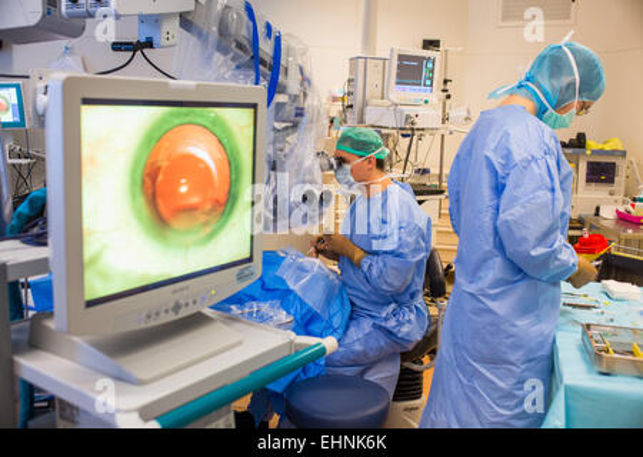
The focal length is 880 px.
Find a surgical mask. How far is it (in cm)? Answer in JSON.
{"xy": [550, 112], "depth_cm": 206.6}
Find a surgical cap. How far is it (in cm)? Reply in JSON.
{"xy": [560, 77], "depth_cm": 203.8}
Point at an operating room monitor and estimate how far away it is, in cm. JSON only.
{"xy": [150, 197], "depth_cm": 140.5}
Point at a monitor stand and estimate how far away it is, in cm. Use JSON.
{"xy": [137, 346], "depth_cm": 142.6}
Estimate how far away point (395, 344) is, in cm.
233.7
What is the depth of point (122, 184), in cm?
136.7
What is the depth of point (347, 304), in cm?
233.4
